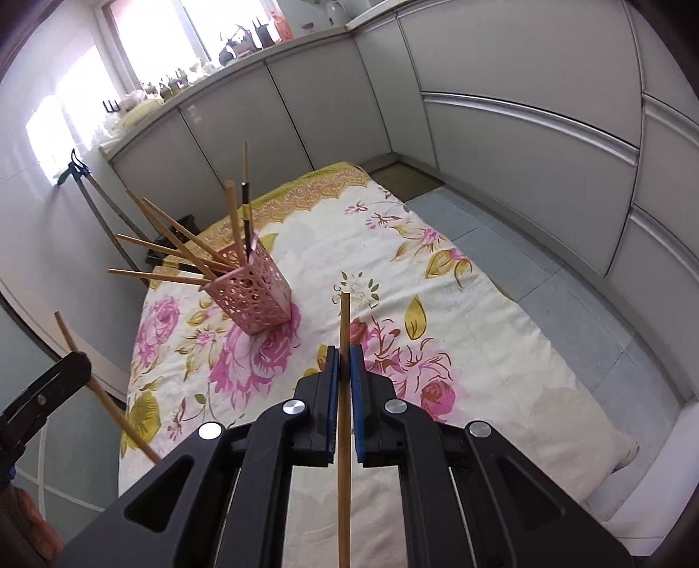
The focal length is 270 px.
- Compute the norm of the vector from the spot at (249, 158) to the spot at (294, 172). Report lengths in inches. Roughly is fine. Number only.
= 9
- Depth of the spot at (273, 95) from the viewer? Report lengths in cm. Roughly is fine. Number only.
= 88
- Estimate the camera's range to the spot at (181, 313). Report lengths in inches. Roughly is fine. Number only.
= 17
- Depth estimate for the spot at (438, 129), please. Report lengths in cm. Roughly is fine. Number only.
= 77
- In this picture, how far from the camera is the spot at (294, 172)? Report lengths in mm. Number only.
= 1133
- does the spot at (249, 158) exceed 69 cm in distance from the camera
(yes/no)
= yes
